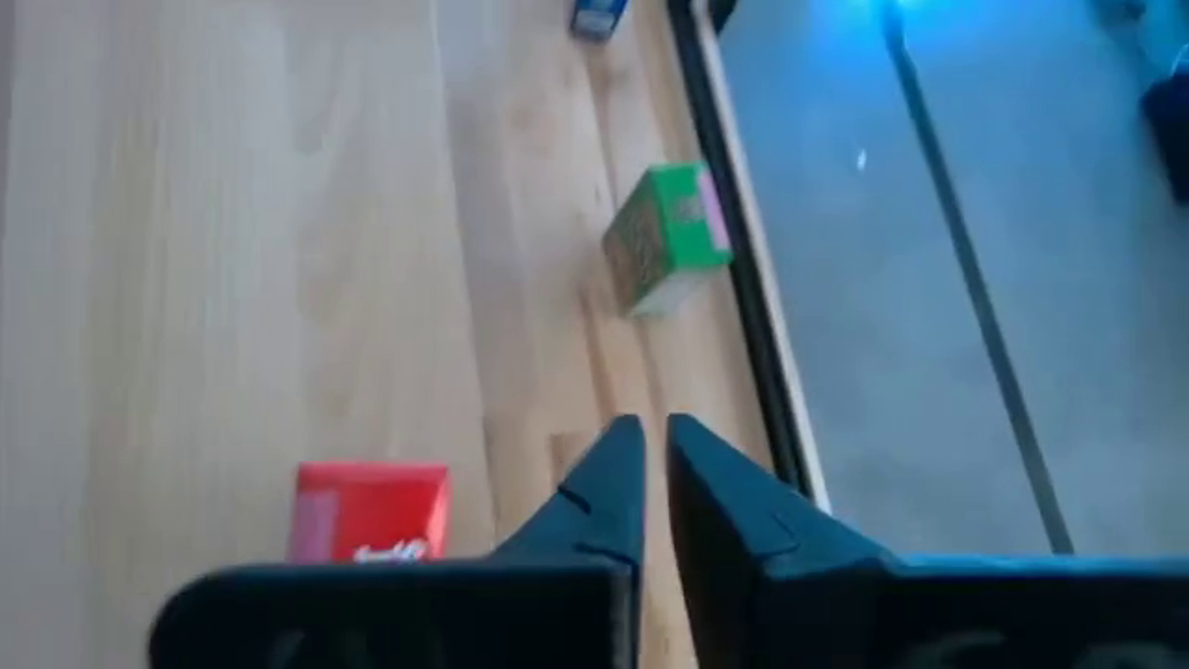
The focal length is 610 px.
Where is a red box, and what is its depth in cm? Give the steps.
Location: (368, 504)
Opposite edges: (294, 511), (446, 511)
Size in pixels = 446 - 294 = 152 px
True size ~ 3.9 cm
Depth = focal length * true size / size in pixels = 610 * 3.9 / 152 = 15.7 cm
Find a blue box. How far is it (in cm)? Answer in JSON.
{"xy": [587, 30], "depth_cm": 56.6}
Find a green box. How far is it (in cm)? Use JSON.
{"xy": [666, 242], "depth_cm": 39.6}
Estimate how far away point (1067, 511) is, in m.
1.661
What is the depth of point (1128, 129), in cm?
224.9
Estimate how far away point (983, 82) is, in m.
2.113
